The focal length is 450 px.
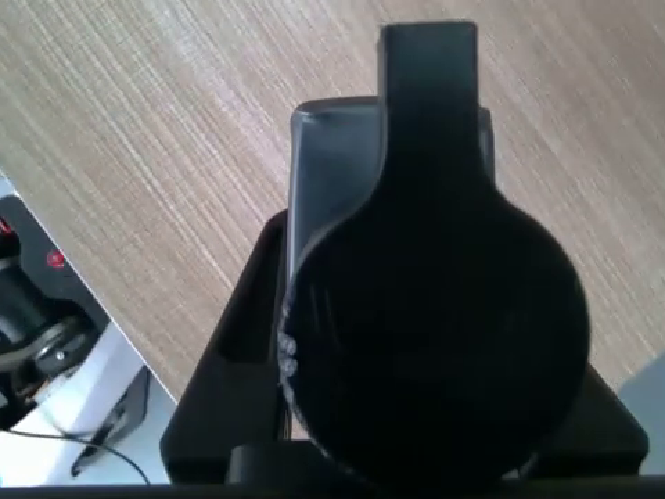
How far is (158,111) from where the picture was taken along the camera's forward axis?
0.831 ft

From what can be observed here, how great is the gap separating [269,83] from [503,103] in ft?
0.442

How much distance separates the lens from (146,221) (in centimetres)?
25.2

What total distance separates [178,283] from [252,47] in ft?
0.457

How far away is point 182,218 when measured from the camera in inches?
9.94

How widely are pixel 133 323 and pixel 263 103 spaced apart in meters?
0.143

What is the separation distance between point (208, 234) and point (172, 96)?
0.264ft

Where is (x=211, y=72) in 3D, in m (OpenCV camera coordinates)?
(-0.069, -0.100, 0.255)

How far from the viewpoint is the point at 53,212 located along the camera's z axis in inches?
9.83

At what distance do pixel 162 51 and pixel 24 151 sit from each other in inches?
3.74

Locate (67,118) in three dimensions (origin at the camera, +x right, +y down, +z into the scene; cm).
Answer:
(-14.8, -7.3, 25.1)

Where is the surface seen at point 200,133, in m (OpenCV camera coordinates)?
(-0.074, -0.065, 0.254)

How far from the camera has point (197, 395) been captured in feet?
0.254

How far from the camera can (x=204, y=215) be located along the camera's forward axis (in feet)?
0.830

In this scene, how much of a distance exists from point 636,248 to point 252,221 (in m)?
0.221

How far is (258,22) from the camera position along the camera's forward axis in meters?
0.257

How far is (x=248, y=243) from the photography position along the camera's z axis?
0.830 feet

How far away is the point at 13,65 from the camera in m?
0.250
